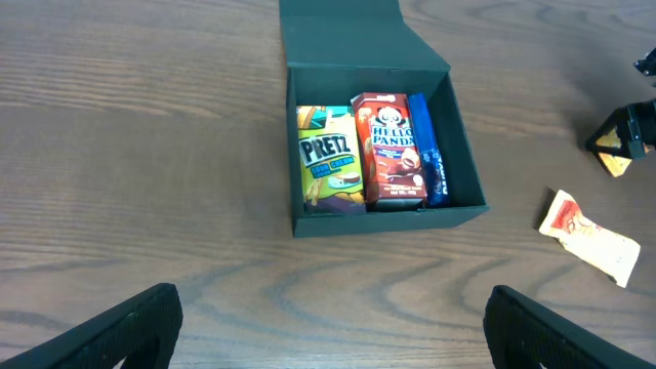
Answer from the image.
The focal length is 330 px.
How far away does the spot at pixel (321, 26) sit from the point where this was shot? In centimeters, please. ~48.7 centimeters
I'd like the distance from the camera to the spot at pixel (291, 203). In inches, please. ~15.5 inches
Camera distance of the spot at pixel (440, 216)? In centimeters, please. ~34.1 centimeters
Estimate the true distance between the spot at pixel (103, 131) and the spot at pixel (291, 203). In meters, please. ~0.243 meters
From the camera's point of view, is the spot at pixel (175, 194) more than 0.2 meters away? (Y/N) Y
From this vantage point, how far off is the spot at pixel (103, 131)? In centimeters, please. ~39.6 centimeters
